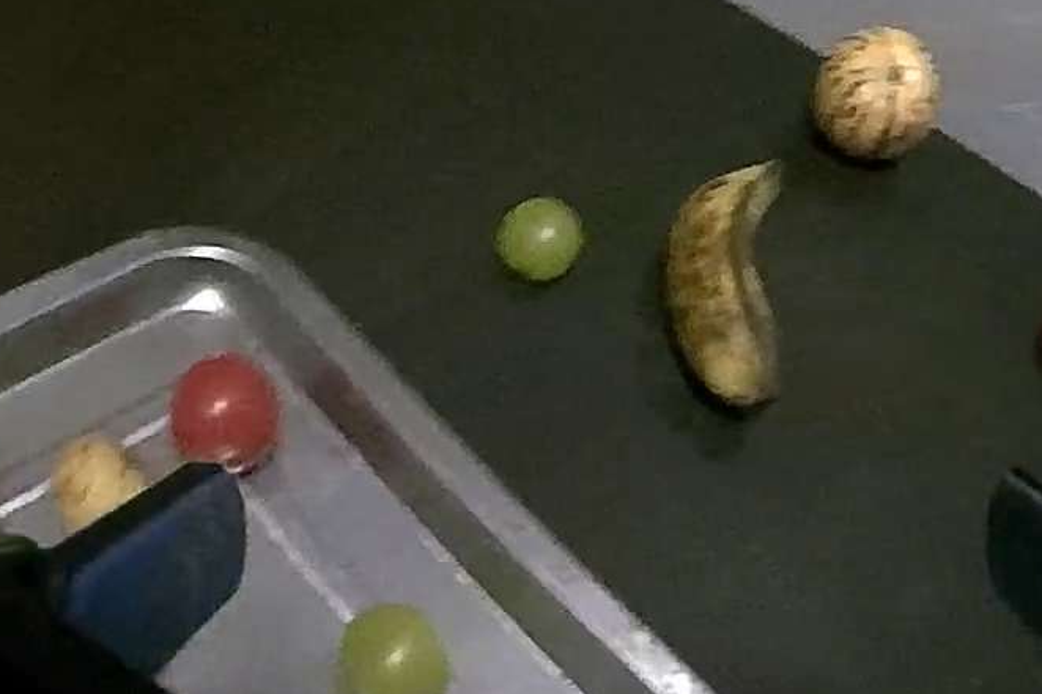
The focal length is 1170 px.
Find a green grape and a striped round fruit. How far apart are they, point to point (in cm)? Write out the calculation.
Green grape: pixel (391, 658), depth ≈ 26.2 cm
Striped round fruit: pixel (877, 92), depth ≈ 45.7 cm
Difference in the image plane ≈ 21.8 cm
Depth difference = 45.7 − 26.2 = 19.5 cm
Straight-line distance = √(difference in the image plane² + depth difference²) = √(21.8² + 19.5²) = 29.2 cm
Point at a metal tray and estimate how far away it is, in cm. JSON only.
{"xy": [321, 487], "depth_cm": 31.3}
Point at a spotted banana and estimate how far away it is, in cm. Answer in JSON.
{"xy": [720, 284], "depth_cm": 37.2}
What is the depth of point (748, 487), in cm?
35.4
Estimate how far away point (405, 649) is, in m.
0.264
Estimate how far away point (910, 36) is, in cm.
47.1
